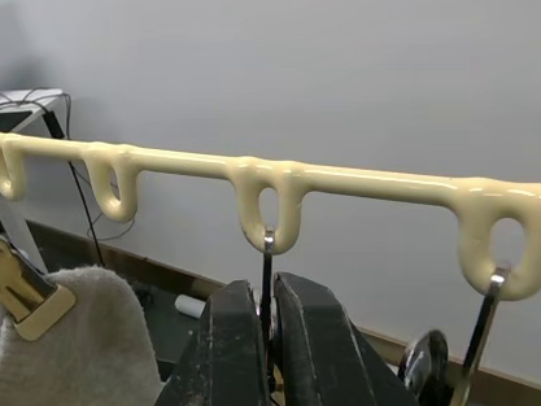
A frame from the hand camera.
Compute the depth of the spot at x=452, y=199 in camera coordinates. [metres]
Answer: About 0.096 m from the camera.
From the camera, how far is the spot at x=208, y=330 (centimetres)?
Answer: Approximately 7.6 cm.
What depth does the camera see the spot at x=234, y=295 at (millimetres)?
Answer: Estimated at 88 mm.
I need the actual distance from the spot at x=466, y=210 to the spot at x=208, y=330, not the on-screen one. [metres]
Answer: They're about 0.053 m apart.
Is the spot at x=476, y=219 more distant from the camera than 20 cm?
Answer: no
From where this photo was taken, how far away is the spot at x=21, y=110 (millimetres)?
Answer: 984 mm.
